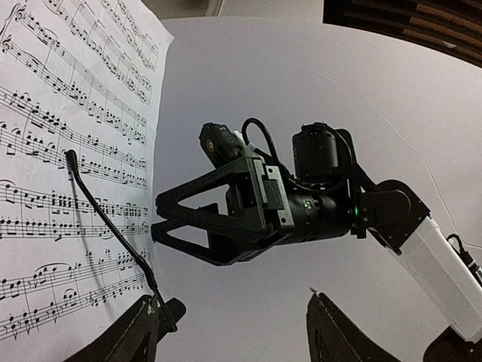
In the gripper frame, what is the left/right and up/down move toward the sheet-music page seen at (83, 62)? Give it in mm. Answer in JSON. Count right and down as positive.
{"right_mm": -101, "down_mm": -97}
